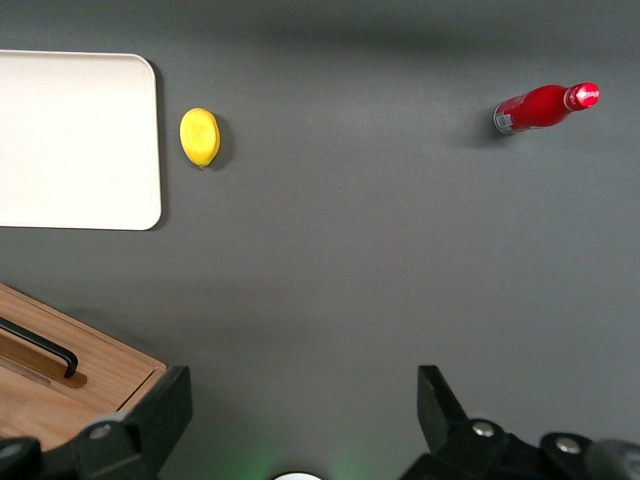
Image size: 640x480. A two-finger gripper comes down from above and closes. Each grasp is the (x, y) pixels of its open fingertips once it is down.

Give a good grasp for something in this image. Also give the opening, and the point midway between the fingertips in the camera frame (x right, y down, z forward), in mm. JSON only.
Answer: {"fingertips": [[176, 133], [229, 142]], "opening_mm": 84, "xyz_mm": [-189, -160, 598]}

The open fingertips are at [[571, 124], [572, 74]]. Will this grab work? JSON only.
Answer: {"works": true}

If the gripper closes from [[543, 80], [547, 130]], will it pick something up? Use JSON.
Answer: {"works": false, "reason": "misses"}

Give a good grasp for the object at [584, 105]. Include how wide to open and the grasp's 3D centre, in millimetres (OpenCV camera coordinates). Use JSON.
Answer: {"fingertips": [[563, 78], [574, 123]], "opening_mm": 52, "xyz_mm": [274, -157, 428]}

